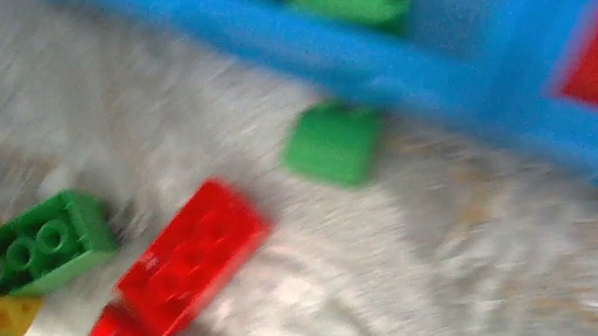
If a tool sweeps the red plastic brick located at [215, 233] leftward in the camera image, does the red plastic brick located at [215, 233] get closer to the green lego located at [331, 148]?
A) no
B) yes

A

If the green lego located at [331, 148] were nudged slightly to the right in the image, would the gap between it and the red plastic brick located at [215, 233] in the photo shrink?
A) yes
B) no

B

